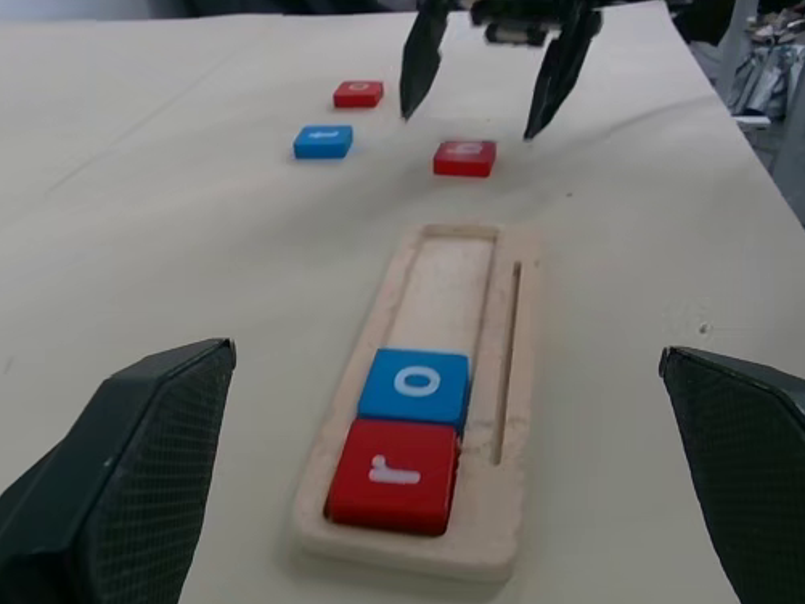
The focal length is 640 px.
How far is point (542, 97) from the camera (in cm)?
34.0
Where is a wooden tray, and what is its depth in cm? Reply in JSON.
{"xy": [460, 291], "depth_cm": 23.5}
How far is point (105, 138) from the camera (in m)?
0.414
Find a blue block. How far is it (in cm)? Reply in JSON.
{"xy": [413, 386], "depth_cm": 18.4}
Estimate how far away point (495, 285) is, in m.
0.234
